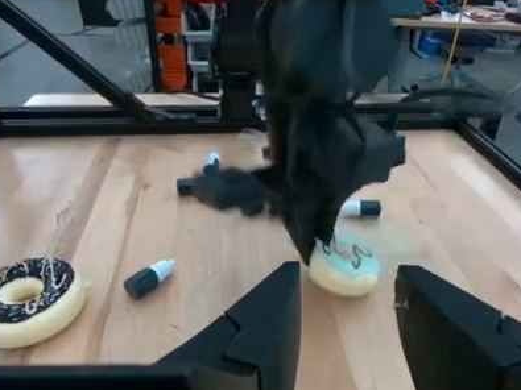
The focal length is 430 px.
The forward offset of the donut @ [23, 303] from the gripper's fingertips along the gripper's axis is 177 mm.
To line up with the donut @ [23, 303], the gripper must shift left.
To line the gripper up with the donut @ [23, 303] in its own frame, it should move 225 mm left and 127 mm down.
